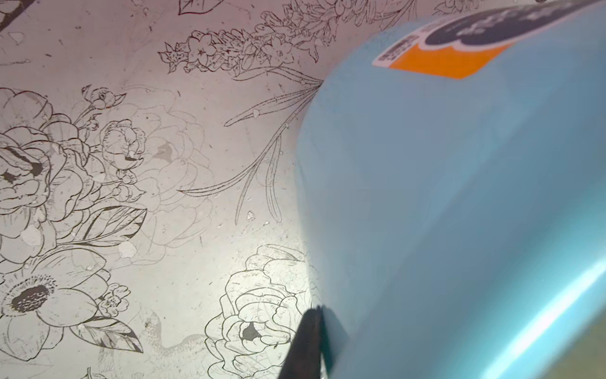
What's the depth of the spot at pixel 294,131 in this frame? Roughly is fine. It's 25 cm away.
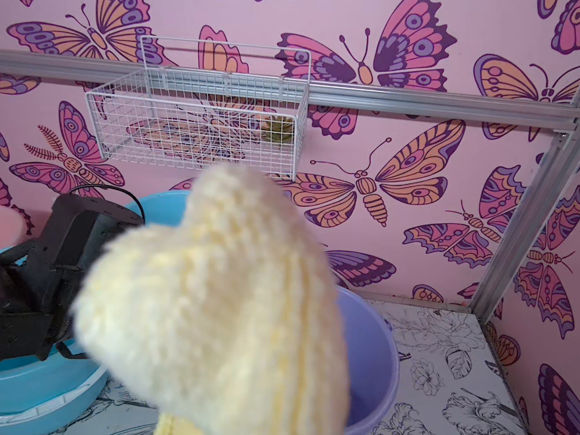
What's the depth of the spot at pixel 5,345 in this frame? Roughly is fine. It's 25 cm away.
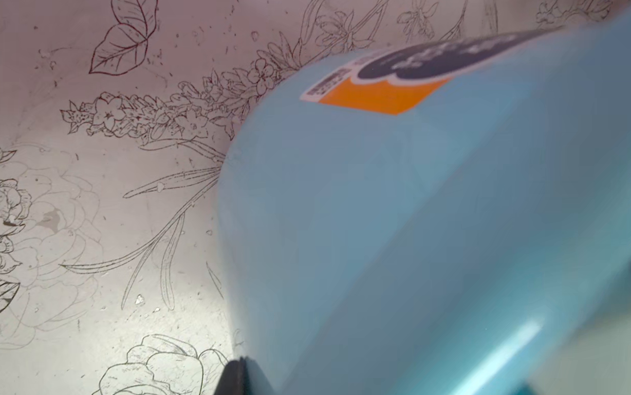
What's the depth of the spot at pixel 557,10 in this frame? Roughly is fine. It's 38 cm away.
